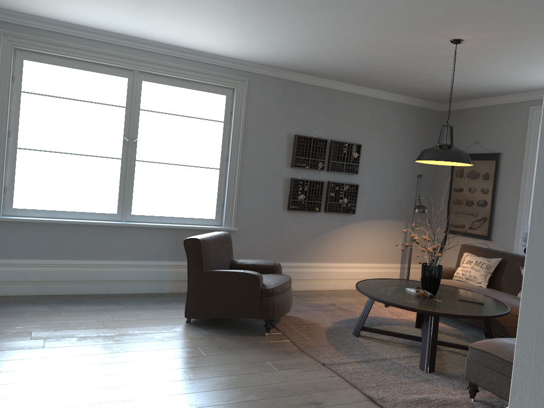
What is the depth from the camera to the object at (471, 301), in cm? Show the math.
Edges: (458, 299), (484, 304)
True span across the view ≈ 22.6 cm
Span in the image = √((484 − 458)² + (304 − 299)²) = 26 px
Focal length ≈ 470 px
Distance = focal length × true span / span in the image = 470 × 22.6 / 26 = 408.5 cm
